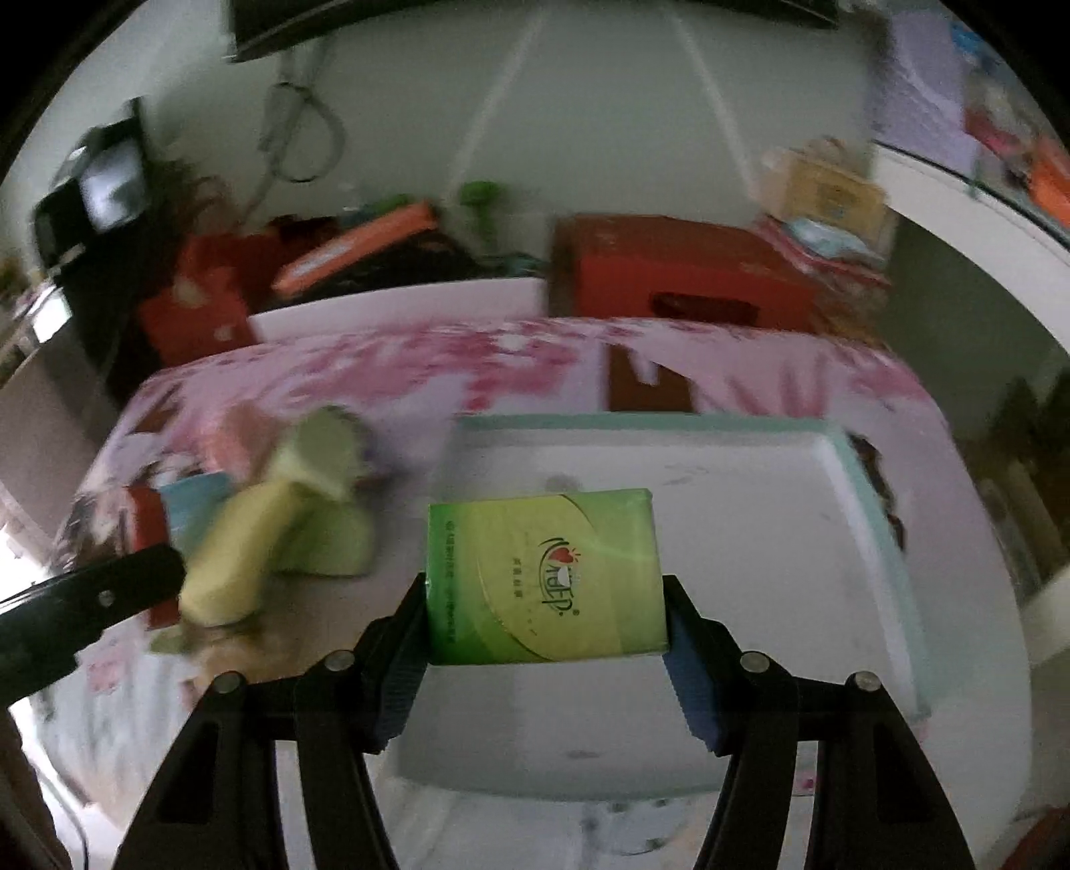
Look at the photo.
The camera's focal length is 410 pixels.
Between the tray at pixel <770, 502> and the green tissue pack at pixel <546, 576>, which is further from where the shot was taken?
the tray
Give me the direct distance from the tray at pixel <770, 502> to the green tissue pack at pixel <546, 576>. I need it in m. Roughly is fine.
0.22m
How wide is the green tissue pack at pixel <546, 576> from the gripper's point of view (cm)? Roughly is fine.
6cm
